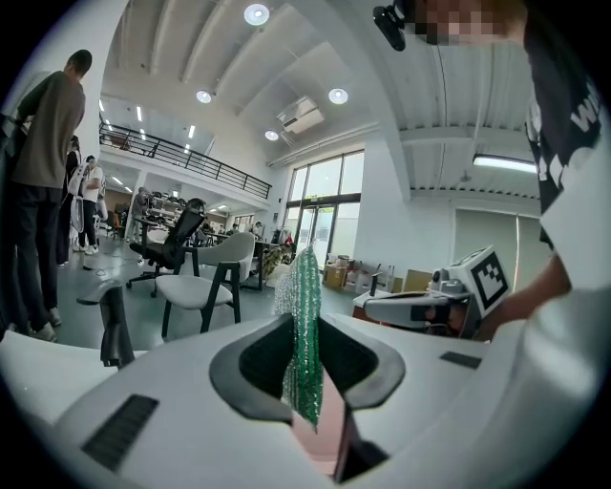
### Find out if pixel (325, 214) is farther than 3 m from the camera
Yes

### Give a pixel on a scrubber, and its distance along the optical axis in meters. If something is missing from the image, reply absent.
(304, 334), 0.1 m

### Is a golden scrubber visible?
No

